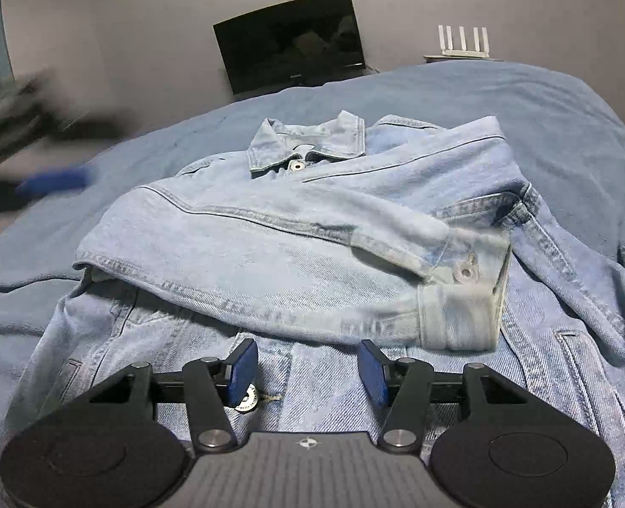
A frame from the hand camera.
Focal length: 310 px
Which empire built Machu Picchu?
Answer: The Inca Empire built Machu Picchu.
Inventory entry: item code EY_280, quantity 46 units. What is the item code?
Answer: The item code is EY_280.
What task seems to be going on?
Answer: Folding a jacket
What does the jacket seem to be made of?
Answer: It seems to be made of denim.
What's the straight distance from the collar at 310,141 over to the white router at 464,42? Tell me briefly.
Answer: About 175.5 centimeters apart.
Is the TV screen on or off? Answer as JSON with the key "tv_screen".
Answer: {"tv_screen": "off"}
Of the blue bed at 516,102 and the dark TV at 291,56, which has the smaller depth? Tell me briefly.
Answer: The blue bed is closer.
